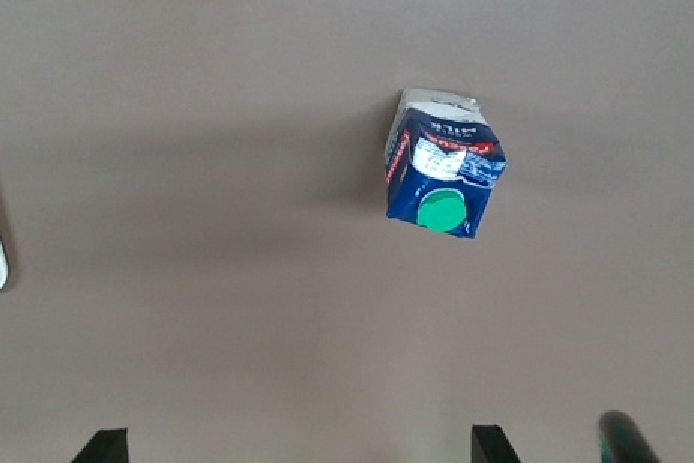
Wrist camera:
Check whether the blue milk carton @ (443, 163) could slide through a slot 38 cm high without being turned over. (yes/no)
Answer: yes
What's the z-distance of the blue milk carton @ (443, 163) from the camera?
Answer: 39.1 cm
